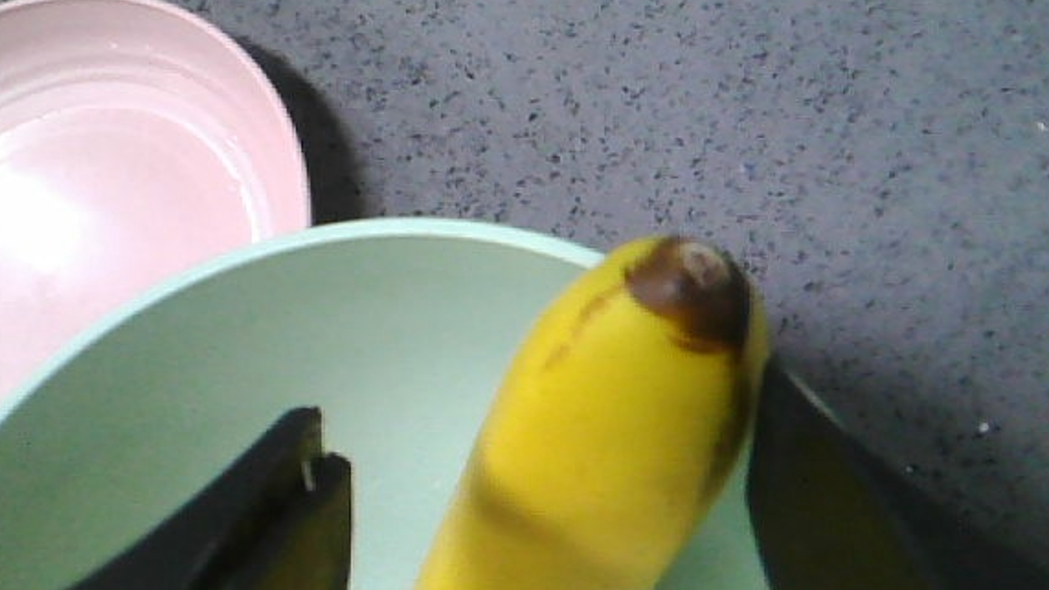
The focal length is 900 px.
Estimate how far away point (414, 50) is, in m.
0.29
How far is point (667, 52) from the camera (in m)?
0.28
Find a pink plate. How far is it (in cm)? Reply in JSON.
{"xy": [120, 144], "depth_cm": 30.0}
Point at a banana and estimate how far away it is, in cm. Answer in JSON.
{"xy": [618, 419], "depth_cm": 11.3}
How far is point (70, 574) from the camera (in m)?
0.20
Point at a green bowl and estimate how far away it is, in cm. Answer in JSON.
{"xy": [377, 322], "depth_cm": 19.6}
